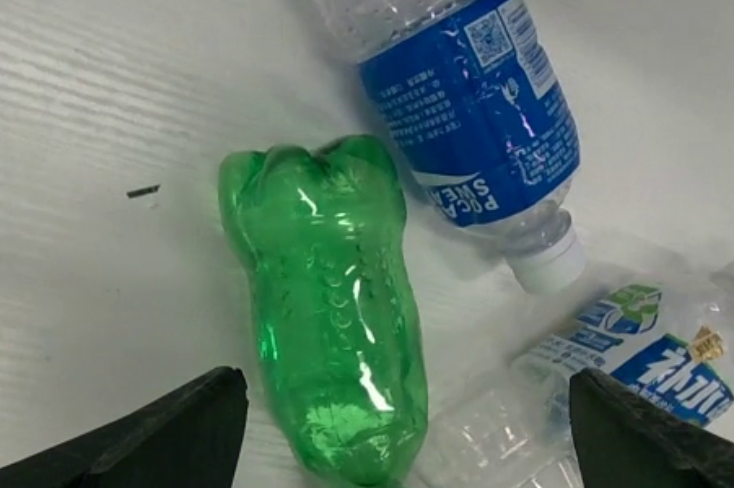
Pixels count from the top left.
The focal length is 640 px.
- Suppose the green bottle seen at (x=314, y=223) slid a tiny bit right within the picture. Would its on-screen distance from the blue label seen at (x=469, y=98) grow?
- no
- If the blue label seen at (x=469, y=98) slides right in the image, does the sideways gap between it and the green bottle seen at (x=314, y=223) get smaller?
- no
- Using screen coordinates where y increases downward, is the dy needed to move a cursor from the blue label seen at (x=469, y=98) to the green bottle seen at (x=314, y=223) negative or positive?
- positive
